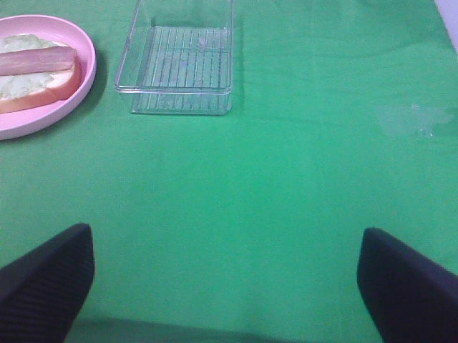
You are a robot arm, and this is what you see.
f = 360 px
fingertips—the plate at x=19, y=123 distance? Measure in m.
Approximately 0.388 m.
